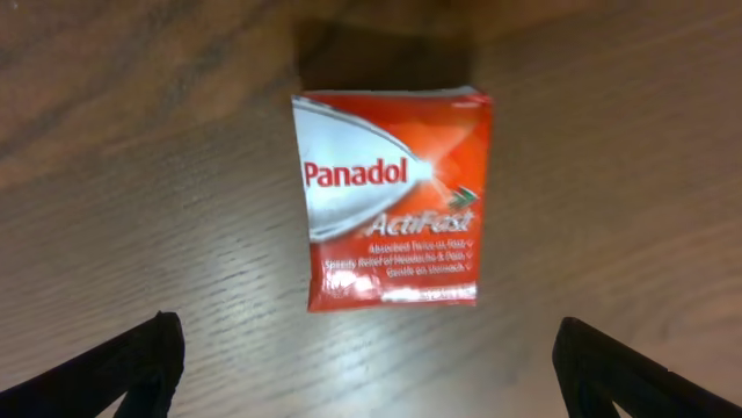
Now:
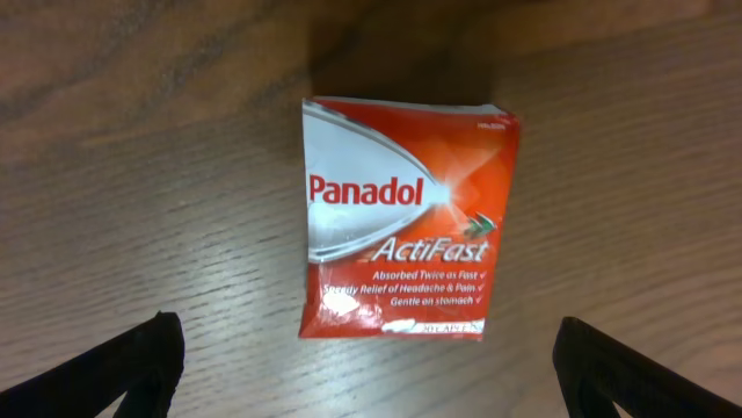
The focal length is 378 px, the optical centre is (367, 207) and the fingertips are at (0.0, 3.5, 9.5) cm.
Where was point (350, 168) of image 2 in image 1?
[340, 153]
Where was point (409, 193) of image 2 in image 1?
[395, 172]
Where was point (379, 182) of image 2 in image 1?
[367, 164]
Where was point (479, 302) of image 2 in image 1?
[469, 268]
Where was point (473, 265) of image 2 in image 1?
[460, 234]
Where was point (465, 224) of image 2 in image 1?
[449, 197]
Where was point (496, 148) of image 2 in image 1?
[472, 125]
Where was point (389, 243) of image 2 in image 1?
[381, 219]
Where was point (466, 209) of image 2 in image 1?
[449, 183]
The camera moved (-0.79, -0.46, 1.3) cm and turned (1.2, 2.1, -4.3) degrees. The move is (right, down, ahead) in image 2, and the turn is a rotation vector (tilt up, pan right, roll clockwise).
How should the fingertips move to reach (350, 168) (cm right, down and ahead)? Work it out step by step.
In image 1: (340, 153)
Lens distortion: small
Without the rotation = (340, 153) rotated by (-1.2, -2.1, 4.3) degrees = (330, 159)
Shift in x = 330 − 350 = -20 px
Pixels from centre = 330 − 367 = -37 px
Depth = (focal length × move right − pixels from centre × move ahead) ÷ shift = (378 × (-0.79) − (-37) × 1.3) ÷ (-20) = (-298.62 − (-48.1)) ÷ (-20) = -250.52 ÷ (-20) = 12.5 cm
Right of the camera = (x − centre x) × depth ÷ focal length = (350 − 367) × 12.5 ÷ 378 = -0.6 cm
Down from the camera = (y − centre y) × depth ÷ focal length = (168 − 207) × 12.5 ÷ 378 = -1.3 cm
Offset = (right, down, depth) − fingertips = (-0.6, -1.3, 12.5) − (0.0, 3.5, 9.5) = (-0.6, -4.8, 3.0) cm
If I closed now, would that point be between the fingertips? no
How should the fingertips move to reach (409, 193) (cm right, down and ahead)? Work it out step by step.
In image 1: (395, 172)
Lens distortion: small
Without the rotation = (395, 172) rotated by (-1.2, -2.1, 4.3) degrees = (383, 182)
Shift in x = 383 − 409 = -26 px
Pixels from centre = 383 − 367 = 16 px
Depth = (focal length × move right − pixels from centre × move ahead) ÷ shift = (378 × (-0.79) − 16 × 1.3) ÷ (-26) = (-298.62 − 20.8) ÷ (-26) = -319.42 ÷ (-26) = 12.3 cm
Right of the camera = (x − centre x) × depth ÷ focal length = (409 − 367) × 12.3 ÷ 378 = 1.4 cm
Down from the camera = (y − centre y) × depth ÷ focal length = (193 − 207) × 12.3 ÷ 378 = -0.5 cm
Offset = (right, down, depth) − fingertips = (1.4, -0.5, 12.3) − (0.0, 3.5, 9.5) = (1.4, -4.0, 2.8) cm
If I closed now, would that point be between the fingertips? no
